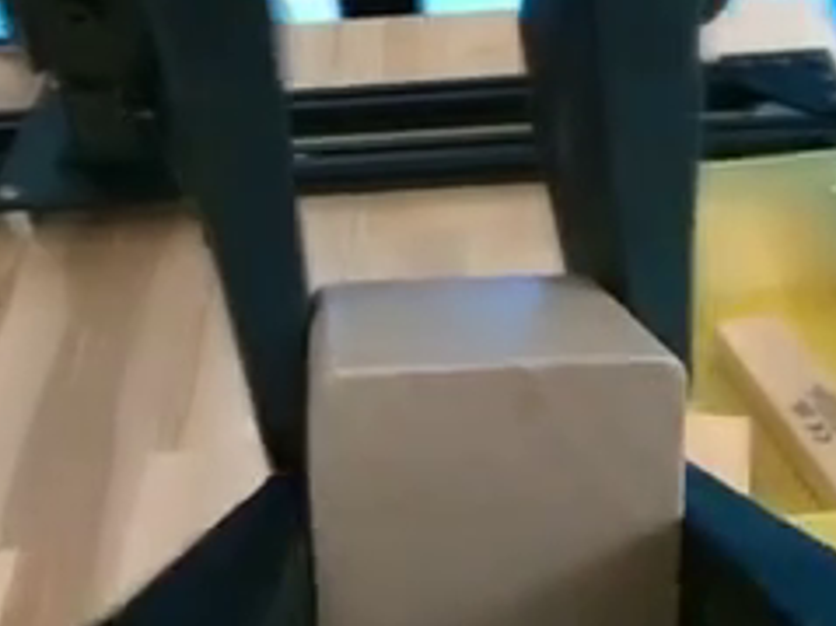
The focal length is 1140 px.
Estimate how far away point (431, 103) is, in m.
0.624
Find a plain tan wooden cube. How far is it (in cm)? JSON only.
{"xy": [494, 382], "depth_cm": 9.0}
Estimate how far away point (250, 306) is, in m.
0.116
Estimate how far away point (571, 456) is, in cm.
9.1
